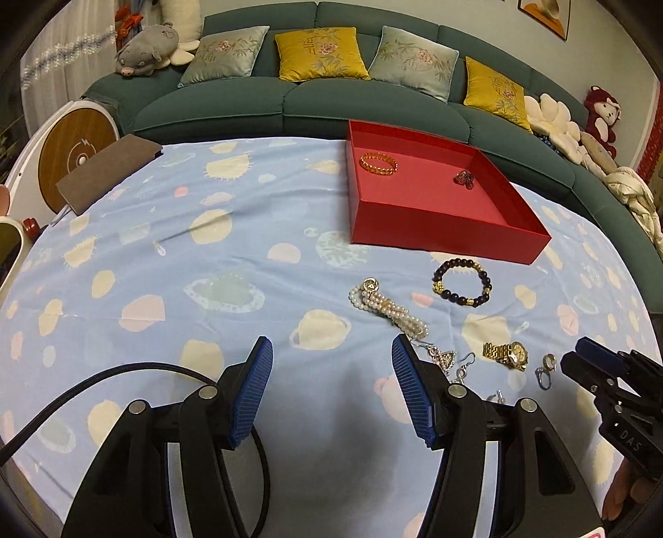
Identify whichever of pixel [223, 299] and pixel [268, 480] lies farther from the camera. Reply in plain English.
Of pixel [223, 299] and pixel [268, 480], the camera is farther from pixel [223, 299].
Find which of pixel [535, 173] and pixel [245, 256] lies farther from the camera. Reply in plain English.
Between pixel [535, 173] and pixel [245, 256], the one lying at greater depth is pixel [535, 173].
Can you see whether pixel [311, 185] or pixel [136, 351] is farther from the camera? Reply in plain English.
Checking pixel [311, 185] against pixel [136, 351], the farther from the camera turns out to be pixel [311, 185].
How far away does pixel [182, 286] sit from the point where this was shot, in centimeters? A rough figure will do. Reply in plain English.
The camera depth at pixel [182, 286] is 19 cm.
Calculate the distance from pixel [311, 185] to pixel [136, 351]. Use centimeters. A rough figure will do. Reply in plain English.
Pixel [311, 185] and pixel [136, 351] are 25 cm apart.
